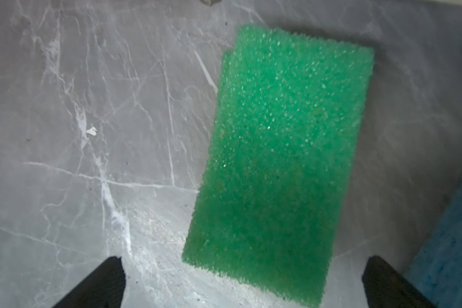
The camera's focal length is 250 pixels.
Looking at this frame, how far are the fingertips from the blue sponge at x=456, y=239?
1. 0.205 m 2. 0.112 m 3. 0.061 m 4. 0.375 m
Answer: 2
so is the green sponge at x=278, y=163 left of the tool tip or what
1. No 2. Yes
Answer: 1
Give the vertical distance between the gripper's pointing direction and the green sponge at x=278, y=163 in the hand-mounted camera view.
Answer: 0.020 m up
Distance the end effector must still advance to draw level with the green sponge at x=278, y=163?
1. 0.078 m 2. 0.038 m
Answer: 2
